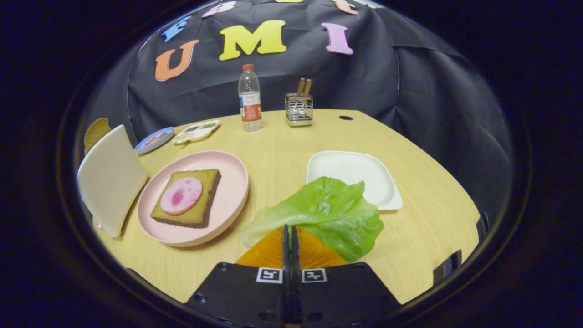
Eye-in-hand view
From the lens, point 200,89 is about 0.536 m away.
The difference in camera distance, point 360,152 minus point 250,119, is -0.079 m.
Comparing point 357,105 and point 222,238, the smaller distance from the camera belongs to point 222,238.
